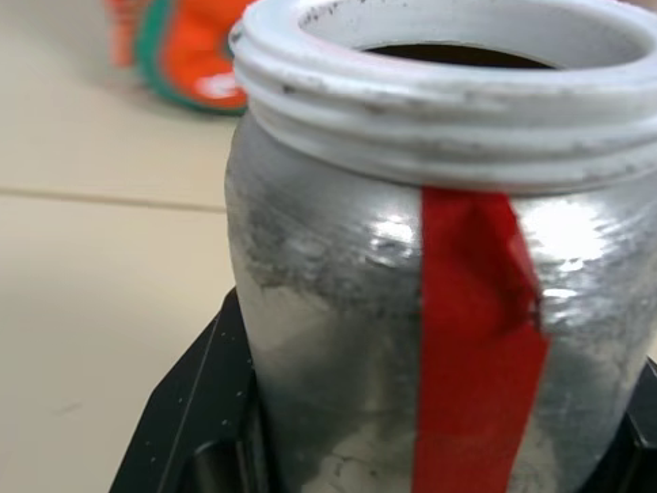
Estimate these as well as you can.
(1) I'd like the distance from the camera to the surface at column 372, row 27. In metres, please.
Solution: Approximately 0.066 m
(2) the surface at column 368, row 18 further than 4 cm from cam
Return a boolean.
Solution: True
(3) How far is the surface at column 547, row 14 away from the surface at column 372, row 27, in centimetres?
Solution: Approximately 2.1 cm
